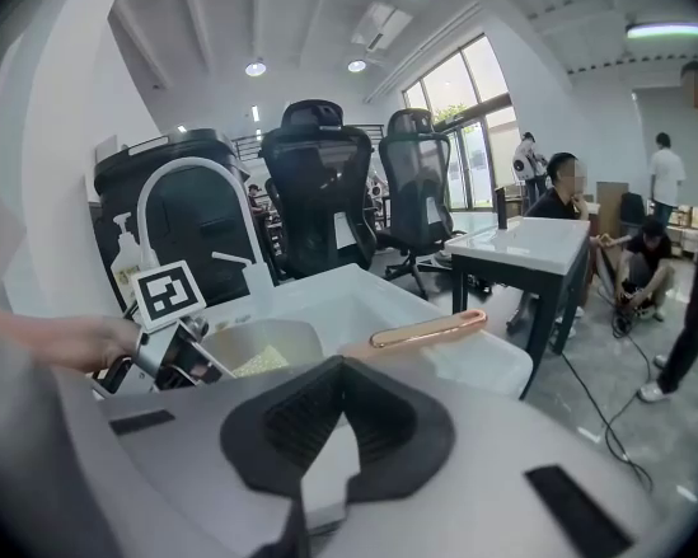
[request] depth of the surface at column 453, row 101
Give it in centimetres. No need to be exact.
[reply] About 327 centimetres from the camera.
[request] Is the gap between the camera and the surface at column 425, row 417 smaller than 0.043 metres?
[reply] No
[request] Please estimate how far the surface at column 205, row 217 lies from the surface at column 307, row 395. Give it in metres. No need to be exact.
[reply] ~0.65 metres
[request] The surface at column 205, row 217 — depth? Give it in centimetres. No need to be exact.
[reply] Roughly 50 centimetres.
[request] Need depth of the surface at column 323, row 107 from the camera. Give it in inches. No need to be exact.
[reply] Close to 23 inches.
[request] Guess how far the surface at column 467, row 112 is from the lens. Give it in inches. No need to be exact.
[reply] 124 inches or so.
